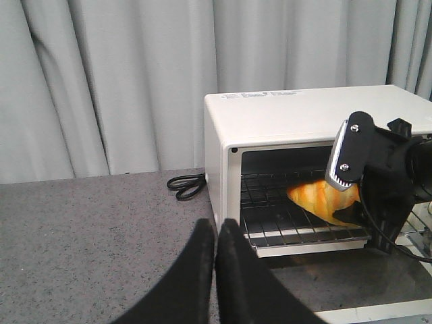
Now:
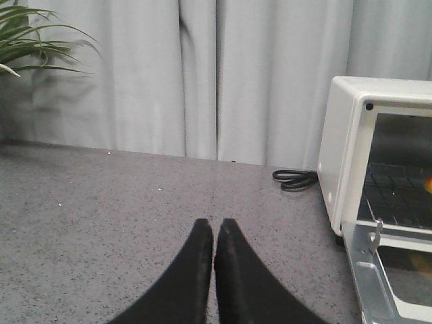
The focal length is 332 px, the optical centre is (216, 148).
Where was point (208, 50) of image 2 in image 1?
[74, 70]
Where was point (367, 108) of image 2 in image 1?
[233, 151]
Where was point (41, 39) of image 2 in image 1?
out of view
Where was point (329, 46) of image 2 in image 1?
[198, 55]
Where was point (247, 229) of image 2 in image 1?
[149, 260]
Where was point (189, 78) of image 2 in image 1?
[59, 99]
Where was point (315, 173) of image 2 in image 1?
[204, 177]
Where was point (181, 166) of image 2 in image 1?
[72, 192]
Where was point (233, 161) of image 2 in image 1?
[127, 173]
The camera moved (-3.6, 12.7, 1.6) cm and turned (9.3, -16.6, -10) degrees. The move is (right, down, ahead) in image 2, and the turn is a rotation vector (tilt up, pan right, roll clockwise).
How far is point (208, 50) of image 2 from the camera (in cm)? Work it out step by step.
In image 1: (74, 70)
Lens distortion: small
With the camera's turn undone = (74, 70) rotated by (-9.3, 16.6, 10) degrees = (189, 116)
Shift in y = 116 - 50 = 66 px
Pixels from centre = 116 - 148 = -32 px
Depth = (focal length * move down - pixels from centre * move ahead) / shift = (332 * 12.7 - (-32) * 1.6) / 66 = (4216.4 - (-51.2)) / 66 = 4267.6 / 66 = 64.7 cm
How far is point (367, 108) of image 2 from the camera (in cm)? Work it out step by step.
In image 1: (233, 151)
Lens distortion: small
With the camera's turn undone = (233, 151) rotated by (-9.3, 16.6, 10) degrees = (329, 219)
Shift in y = 219 - 108 = 111 px
Pixels from centre = 219 - 148 = 71 px
Depth = (focal length * move down - pixels from centre * move ahead) / shift = (332 * 12.7 - 71 * 1.6) / 111 = (4216.4 - 113.6) / 111 = 4102.8 / 111 = 37.0 cm
